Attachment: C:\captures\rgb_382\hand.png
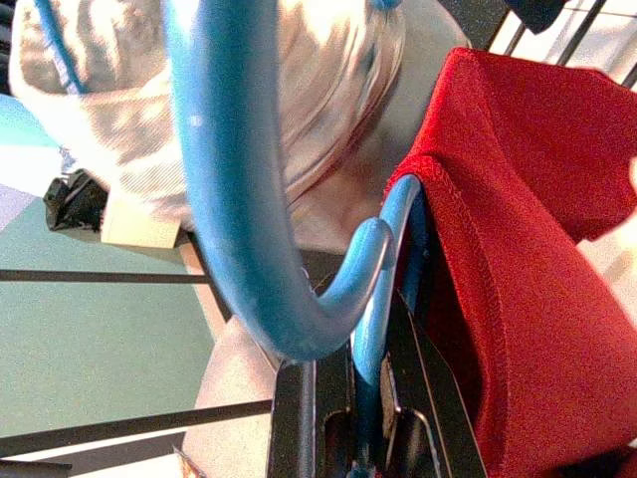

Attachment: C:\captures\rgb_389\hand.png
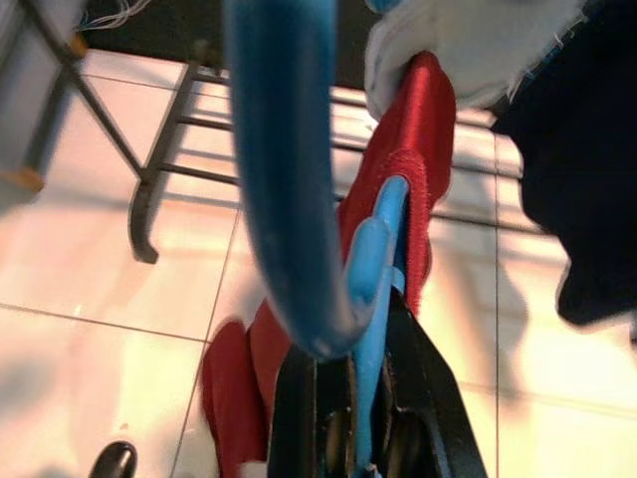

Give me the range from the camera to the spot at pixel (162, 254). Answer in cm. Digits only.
81
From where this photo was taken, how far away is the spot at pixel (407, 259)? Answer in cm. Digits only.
11
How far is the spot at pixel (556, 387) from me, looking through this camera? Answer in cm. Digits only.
76
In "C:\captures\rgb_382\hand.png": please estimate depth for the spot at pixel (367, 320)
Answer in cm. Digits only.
7
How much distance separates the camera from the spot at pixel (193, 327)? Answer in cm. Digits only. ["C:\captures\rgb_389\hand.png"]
76
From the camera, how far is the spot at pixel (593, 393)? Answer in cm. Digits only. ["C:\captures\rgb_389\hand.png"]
76
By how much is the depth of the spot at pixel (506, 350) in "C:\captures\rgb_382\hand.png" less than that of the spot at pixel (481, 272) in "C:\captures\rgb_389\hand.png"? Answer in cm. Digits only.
74
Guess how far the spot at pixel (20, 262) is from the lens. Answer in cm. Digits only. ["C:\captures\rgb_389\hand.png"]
80
